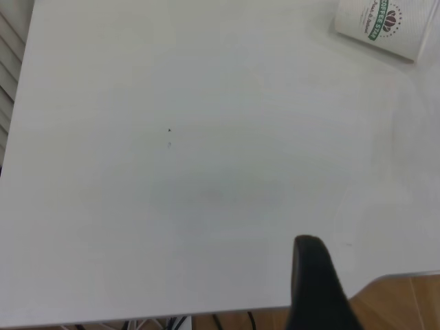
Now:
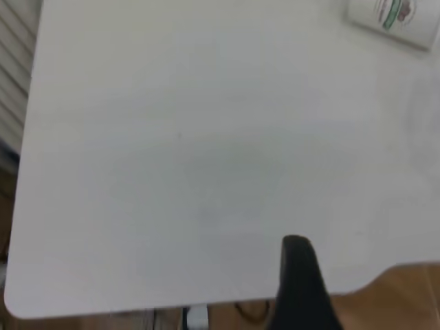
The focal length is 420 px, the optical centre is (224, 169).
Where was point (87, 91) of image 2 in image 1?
[74, 95]
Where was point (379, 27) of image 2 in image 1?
[365, 38]
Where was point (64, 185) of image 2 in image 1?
[45, 189]
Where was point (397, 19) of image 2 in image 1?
[382, 29]
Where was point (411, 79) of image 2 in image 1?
[397, 89]
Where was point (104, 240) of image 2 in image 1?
[85, 245]
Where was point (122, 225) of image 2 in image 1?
[103, 229]
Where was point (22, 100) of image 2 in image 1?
[9, 108]
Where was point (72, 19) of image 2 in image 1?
[61, 25]
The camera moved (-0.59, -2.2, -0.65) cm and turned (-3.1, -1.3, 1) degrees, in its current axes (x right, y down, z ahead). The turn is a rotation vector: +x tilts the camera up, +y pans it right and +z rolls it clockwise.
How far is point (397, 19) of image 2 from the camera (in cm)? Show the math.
In image 1: (382, 29)
Lens distortion: small
Corrected for the turn = (382, 29) rotated by (3.1, 1.3, -1) degrees = (394, -1)
Shift in y = -1 - 19 = -20 px
Pixels from centre = -1 - 169 = -170 px
Depth = (focal length × move down - pixels from centre × move ahead) / shift = (420 × (-2.2) - (-170) × (-0.65)) / (-20) = (-924 - 110.5) / (-20) = -1034.5 / (-20) = 51.7 cm
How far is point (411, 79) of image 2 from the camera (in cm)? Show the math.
In image 1: (397, 89)
Lens distortion: small
Corrected for the turn = (397, 89) rotated by (3.1, 1.3, -1) degrees = (409, 61)
Shift in y = 61 - 79 = -18 px
Pixels from centre = 61 - 169 = -108 px
Depth = (focal length × move down - pixels from centre × move ahead) / shift = (420 × (-2.2) - (-108) × (-0.65)) / (-18) = (-924 - 70.2) / (-18) = -994.2 / (-18) = 55.2 cm
